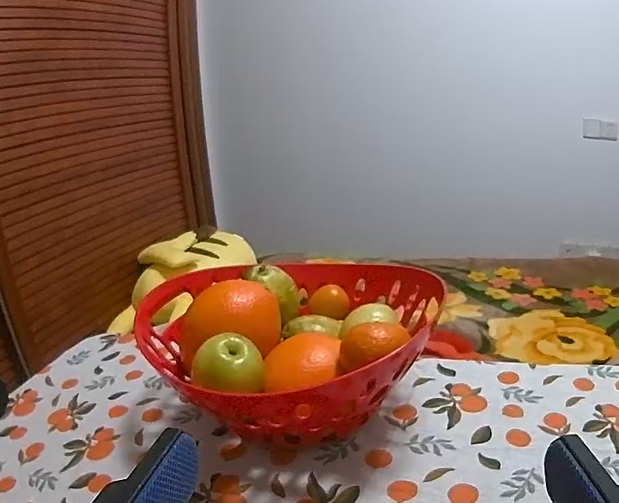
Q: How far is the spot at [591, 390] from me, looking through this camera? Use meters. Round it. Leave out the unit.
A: 0.34
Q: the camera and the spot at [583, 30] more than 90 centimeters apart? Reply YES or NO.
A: YES
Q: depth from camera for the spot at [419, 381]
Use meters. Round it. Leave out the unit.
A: 0.40
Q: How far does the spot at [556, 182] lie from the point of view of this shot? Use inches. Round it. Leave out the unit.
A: 75
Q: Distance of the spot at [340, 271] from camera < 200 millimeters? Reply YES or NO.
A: NO
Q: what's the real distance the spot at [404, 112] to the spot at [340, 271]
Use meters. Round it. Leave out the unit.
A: 1.77
